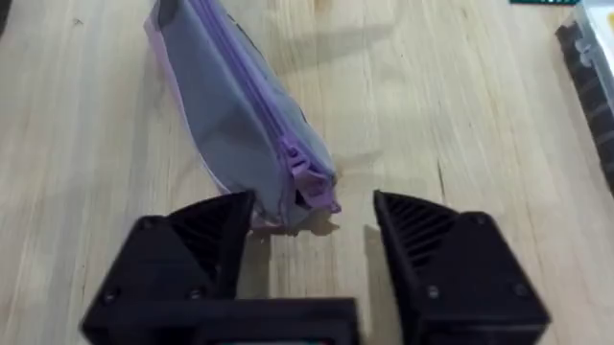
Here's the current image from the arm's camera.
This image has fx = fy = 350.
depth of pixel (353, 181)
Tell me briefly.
Around 28.4 cm.
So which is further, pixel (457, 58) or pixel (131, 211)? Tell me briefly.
I'd go with pixel (457, 58).
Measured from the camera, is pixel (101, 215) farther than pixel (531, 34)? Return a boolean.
False
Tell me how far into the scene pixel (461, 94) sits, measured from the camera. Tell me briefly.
About 31.3 cm from the camera.
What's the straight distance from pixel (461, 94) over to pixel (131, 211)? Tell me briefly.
Just about 29.4 cm.
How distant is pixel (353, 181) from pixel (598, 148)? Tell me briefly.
That's roughly 21.2 cm.
